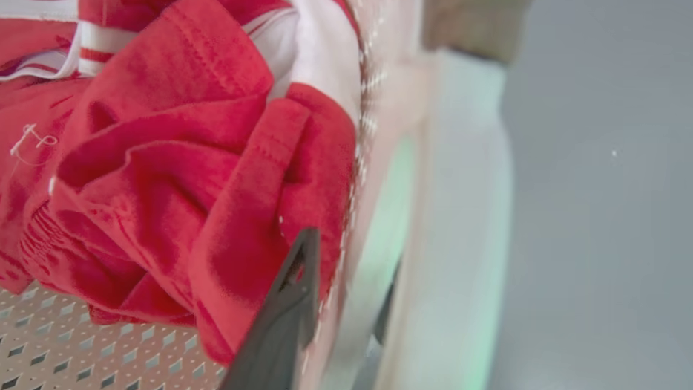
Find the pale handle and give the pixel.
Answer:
(449, 265)

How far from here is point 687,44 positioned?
25.0cm

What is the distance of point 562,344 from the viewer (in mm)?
287

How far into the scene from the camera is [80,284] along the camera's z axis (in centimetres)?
16.4

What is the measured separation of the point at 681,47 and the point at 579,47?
0.226 ft

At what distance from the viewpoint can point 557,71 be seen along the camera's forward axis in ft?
0.86

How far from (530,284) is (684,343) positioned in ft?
0.41

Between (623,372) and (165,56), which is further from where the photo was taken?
(623,372)

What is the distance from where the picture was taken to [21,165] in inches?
7.00

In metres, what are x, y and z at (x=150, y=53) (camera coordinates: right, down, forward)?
(-0.082, -0.059, 0.152)

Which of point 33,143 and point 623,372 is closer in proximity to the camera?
point 33,143

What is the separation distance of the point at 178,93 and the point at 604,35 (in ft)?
0.90

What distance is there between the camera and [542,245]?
29.4 centimetres

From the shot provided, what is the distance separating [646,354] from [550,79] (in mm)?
226

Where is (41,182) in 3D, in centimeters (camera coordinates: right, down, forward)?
(-15.4, -0.7, 17.5)

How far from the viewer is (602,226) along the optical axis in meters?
0.29

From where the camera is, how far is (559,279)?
296 millimetres

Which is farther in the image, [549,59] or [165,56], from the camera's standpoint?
[549,59]
